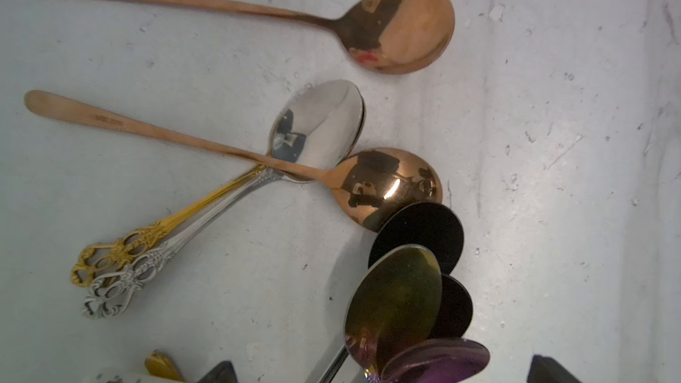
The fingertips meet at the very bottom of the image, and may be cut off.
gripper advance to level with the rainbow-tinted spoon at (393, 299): 0.03 meters
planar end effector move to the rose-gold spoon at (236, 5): left by 0.07 meters, up by 0.10 meters
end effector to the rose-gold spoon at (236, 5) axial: 0.10 meters
